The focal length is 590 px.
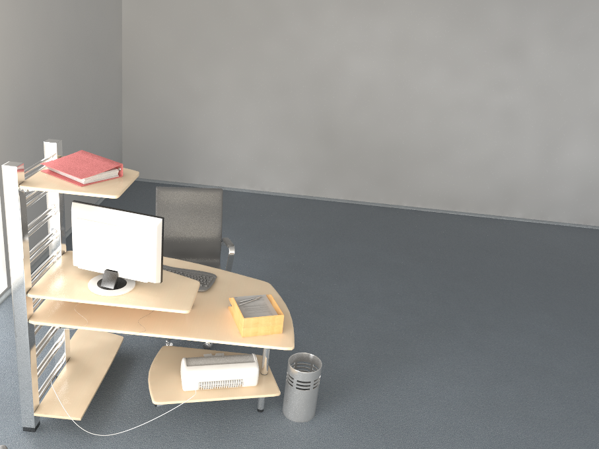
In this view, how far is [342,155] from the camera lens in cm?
737

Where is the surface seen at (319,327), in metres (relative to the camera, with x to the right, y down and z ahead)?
(0.16, 0.82, 4.68)

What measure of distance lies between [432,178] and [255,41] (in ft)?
9.10

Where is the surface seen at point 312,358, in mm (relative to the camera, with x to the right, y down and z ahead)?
(82, 836, 3671)

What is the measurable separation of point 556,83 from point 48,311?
247 inches

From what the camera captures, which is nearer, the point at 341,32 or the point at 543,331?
the point at 543,331

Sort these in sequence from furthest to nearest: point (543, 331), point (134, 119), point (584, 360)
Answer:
1. point (134, 119)
2. point (543, 331)
3. point (584, 360)

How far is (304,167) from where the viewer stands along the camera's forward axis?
7437mm

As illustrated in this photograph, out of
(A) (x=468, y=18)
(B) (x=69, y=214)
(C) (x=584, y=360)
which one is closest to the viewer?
(C) (x=584, y=360)

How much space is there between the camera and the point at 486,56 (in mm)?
6914

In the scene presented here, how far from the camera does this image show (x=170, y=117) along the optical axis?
23.7ft

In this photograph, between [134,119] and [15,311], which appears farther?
[134,119]

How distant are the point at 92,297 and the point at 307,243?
3.40 meters

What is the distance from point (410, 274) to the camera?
19.0 feet

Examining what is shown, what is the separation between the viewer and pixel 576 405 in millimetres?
4101

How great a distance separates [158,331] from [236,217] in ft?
12.0

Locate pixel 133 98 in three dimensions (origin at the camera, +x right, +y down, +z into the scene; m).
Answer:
(-2.04, -1.55, 7.14)

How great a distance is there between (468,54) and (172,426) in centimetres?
544

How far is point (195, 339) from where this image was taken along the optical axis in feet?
9.99

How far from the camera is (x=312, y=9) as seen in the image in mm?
6744

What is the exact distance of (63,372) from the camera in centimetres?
359

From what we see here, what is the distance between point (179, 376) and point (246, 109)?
438cm

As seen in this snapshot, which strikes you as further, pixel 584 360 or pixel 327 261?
pixel 327 261
